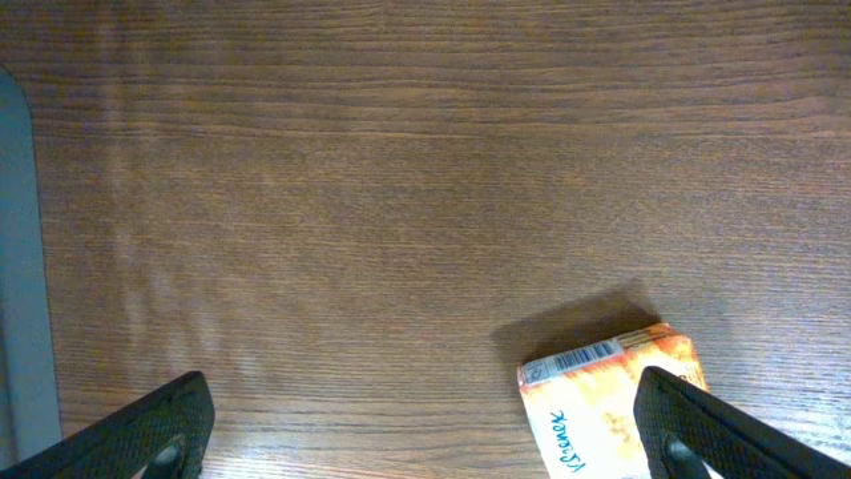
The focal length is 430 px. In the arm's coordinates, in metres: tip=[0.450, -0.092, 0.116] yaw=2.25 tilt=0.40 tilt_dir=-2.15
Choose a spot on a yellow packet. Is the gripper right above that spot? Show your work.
Yellow packet: at (577, 383)
Where the gripper would land: (455, 289)
Offset right in the picture ≈ 0.055 m
Offset up in the picture ≈ -0.035 m
Picture right, in the arm's axes = (cos(yaw), sin(yaw)) = (cos(2.25), sin(2.25)) = (-0.628, 0.778)
Picture up, in the arm's axes = (-sin(yaw), cos(yaw)) = (-0.778, -0.628)
Move = offset right × picture right + offset up × picture up = 0.055 × (-0.628, 0.778) + (-0.035) × (-0.778, -0.628) = (-0.007, 0.065) m
Goal = tip + move = (0.450, -0.092) + (-0.007, 0.065) = (0.443, -0.027) m
Distance to move = √((-0.007)² + 0.065²) = 0.065 m
Lined up (within 0.02 m)? 0.065 ≥ 0.02, so no
